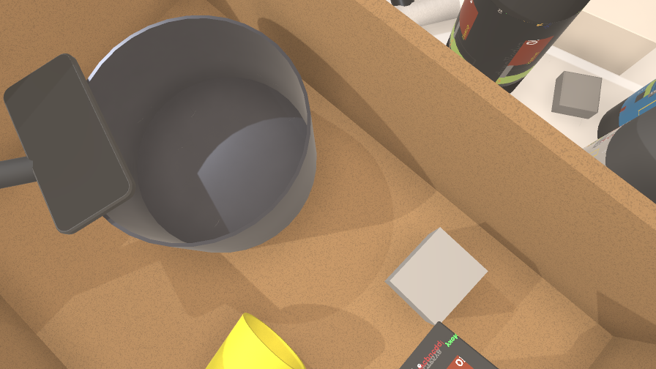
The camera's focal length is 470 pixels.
i need the depth for pixel (x=360, y=355)
45.0 cm
Estimate the camera's range to the phone @ (x=68, y=144).
37.6 cm
How much distance separates the camera from the pot @ (x=203, y=134)?
50.0 cm
What is the distance between the block @ (x=577, y=94) and the phone @ (x=68, y=144), measured point to point?
47.6 cm
I'm checking: pixel (x=485, y=93) further than 57 cm from the camera? Answer yes or no.
No
What's the depth to the block @ (x=577, y=94)?
47.5 cm
How far do you reckon pixel (x=230, y=148) is from the pot @ (x=203, y=134)?
3.4 cm
